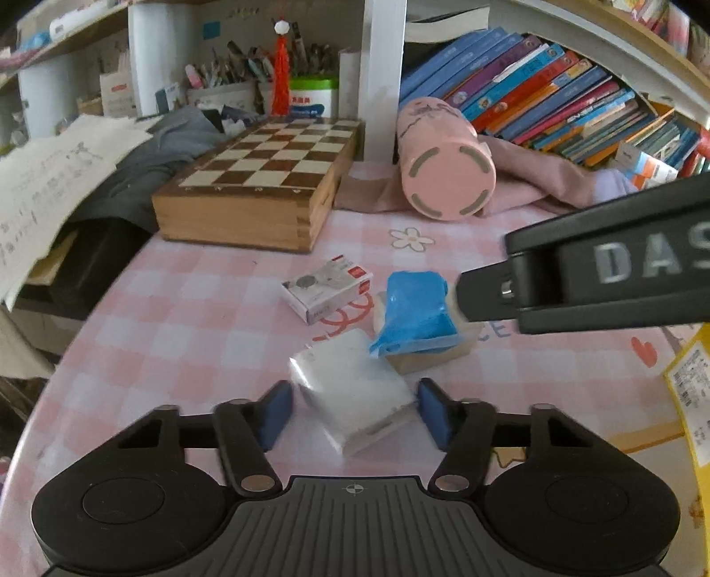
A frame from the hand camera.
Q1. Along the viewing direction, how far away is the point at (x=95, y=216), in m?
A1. It's 0.245 m away.

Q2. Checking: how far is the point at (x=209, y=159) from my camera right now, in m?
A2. About 0.291 m.

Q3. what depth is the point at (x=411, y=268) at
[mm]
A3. It's 257 mm away.

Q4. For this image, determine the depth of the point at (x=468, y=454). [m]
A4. 0.071 m, roughly.

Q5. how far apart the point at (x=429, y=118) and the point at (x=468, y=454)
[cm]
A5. I get 31.6 cm.

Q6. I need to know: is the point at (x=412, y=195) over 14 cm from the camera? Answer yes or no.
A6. yes

